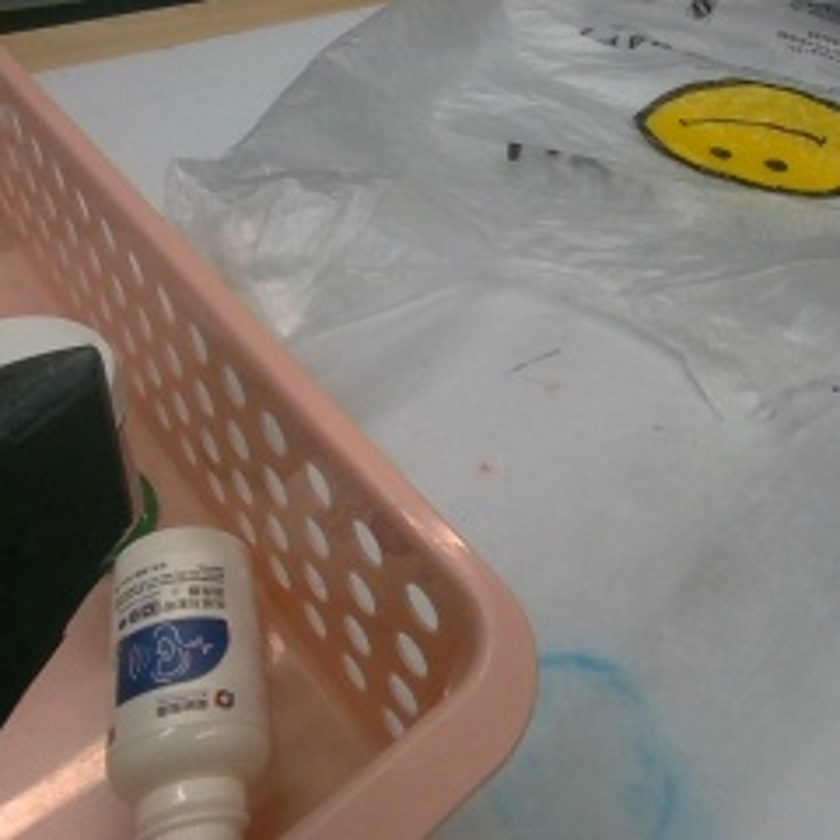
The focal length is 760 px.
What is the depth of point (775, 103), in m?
0.427
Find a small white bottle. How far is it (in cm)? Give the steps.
Pixel: (190, 729)
Endpoints: (117, 684), (264, 684)
Apparent span = 264 - 117 = 147 px
Physical span ≈ 2.8 cm
Depth = focal length * physical span / apparent span = 760 * 2.8 / 147 = 14.5 cm
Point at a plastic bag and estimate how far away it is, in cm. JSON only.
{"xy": [603, 323], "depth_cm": 28.4}
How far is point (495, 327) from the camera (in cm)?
27.6
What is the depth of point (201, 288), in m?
0.147
